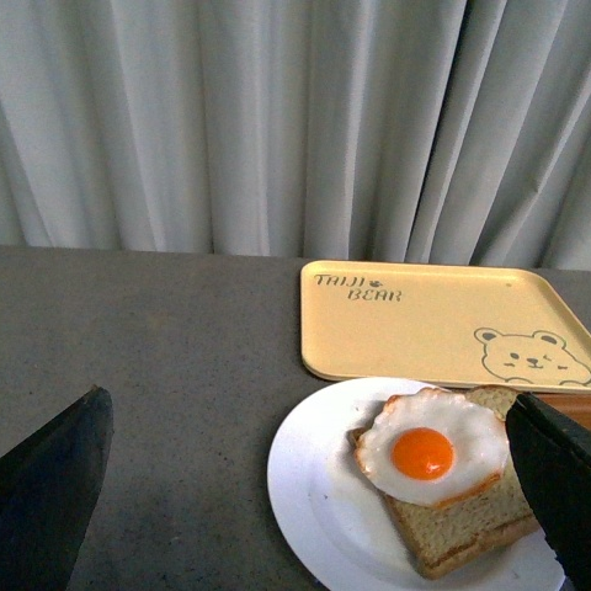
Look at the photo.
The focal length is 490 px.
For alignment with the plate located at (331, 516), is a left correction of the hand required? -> no
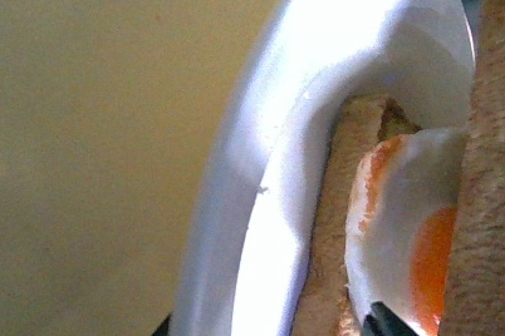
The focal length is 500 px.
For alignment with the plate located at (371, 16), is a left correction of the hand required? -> no
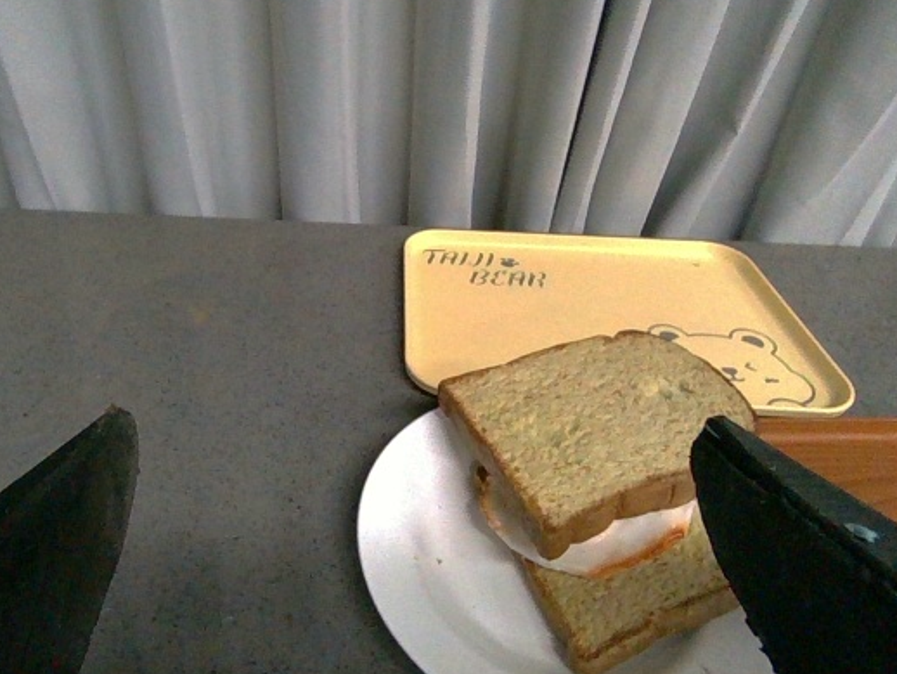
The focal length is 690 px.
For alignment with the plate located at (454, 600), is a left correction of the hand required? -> no
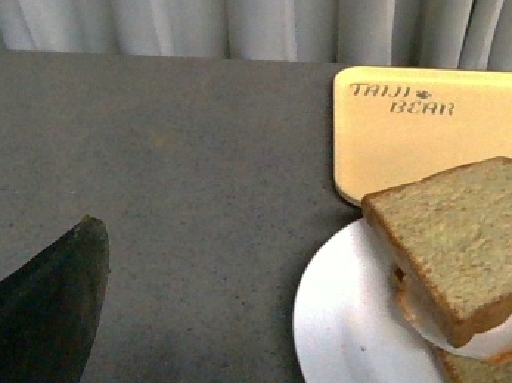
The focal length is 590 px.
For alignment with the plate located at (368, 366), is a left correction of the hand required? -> no
